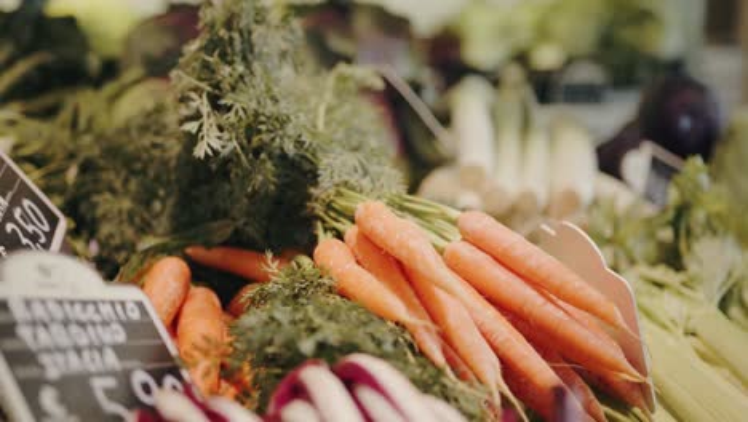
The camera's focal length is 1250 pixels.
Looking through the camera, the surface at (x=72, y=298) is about 73 centimeters away.
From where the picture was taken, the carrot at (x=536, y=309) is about 85 centimeters away.
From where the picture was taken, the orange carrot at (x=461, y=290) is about 83 centimeters away.
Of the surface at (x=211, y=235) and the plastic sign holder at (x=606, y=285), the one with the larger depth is the surface at (x=211, y=235).
